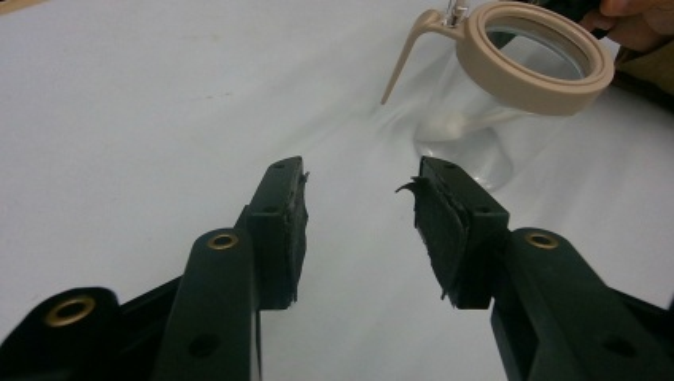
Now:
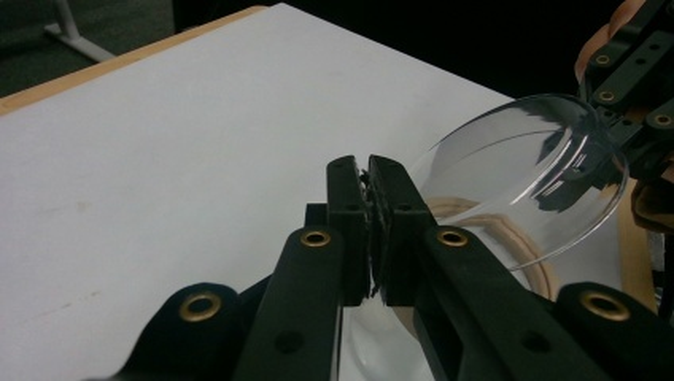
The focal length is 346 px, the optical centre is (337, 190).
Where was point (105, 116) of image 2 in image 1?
out of view
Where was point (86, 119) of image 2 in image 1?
out of view
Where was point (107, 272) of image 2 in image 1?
[236, 84]
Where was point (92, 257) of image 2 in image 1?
[225, 73]
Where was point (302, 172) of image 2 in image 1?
[395, 42]
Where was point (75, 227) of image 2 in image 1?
[211, 52]
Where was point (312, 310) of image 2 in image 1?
on the gripper
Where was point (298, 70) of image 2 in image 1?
out of view
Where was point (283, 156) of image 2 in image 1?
[378, 28]
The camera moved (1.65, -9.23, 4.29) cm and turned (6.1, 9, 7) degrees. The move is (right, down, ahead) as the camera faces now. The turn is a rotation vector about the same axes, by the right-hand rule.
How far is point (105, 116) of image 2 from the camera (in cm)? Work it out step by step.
In image 1: out of view, so can't triangulate
Estimated depth ≈ 30.0 cm
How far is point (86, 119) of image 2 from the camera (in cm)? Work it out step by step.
In image 1: out of view, so can't triangulate
Estimated depth ≈ 29.4 cm
